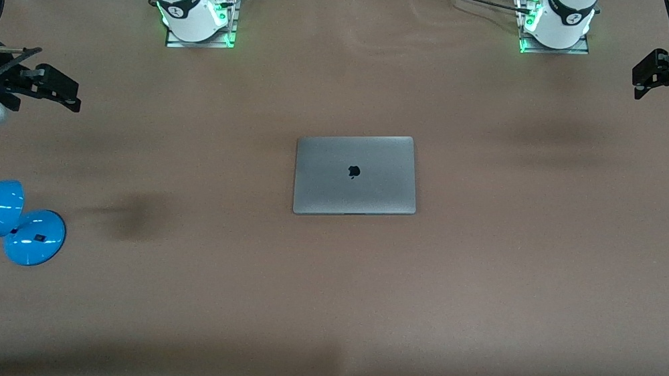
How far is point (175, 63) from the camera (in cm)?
123.5
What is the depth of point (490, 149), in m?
1.151
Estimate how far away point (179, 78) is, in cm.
121.8
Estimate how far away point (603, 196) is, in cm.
110.9
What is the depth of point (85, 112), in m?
1.188
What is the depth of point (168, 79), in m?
1.218
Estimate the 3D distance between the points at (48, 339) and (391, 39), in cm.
113.7
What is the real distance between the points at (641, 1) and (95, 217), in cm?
164.1
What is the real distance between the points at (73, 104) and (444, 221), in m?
0.786
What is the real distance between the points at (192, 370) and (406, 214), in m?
0.608
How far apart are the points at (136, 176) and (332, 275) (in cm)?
57.4
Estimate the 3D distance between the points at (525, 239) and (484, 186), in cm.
16.3
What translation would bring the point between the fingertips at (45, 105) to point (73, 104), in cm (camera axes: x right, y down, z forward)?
5.7, 0.3, -1.9
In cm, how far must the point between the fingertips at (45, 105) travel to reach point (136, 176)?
46.9
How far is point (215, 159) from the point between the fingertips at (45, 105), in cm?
47.7
